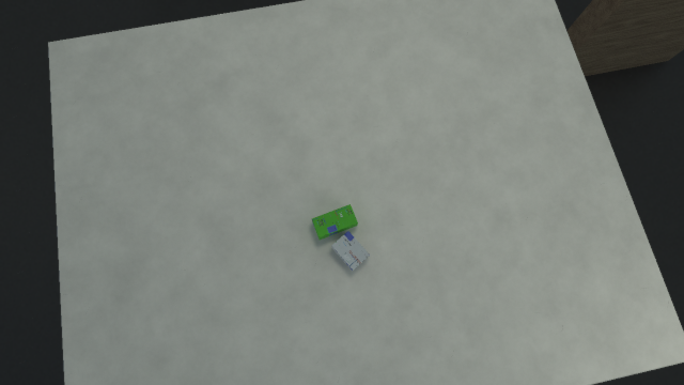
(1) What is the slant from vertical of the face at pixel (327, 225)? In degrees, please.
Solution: 90 deg
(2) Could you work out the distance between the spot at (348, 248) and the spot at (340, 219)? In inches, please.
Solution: 2.0 inches
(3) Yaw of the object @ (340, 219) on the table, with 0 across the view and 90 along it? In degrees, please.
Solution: 21 deg
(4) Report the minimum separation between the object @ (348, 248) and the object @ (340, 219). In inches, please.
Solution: 0.2 inches
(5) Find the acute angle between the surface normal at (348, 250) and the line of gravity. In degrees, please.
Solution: 0 deg
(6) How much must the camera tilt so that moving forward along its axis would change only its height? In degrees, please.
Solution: 15 deg
